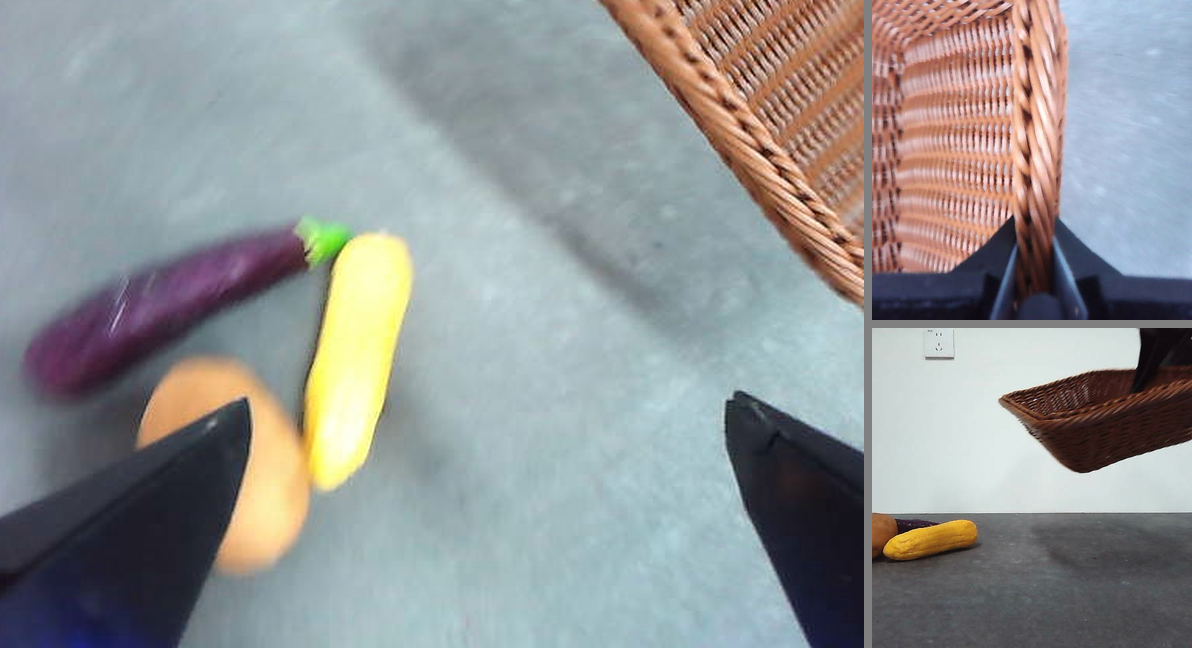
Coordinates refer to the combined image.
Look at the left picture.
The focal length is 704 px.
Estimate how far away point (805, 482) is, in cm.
10.4
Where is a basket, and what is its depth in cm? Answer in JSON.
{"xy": [821, 89], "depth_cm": 36.1}
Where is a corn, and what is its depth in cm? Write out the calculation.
Location: (356, 353)
Edges: (325, 490), (381, 233)
Size in pixels = sqrt((381 - 325)**2 + (490 - 233)**2) = 263 px
Physical size ~ 14.0 cm
Depth = focal length * physical size / size in pixels = 704 * 14.0 / 263 = 37.5 cm
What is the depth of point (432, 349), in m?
0.401
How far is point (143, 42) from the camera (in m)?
0.482
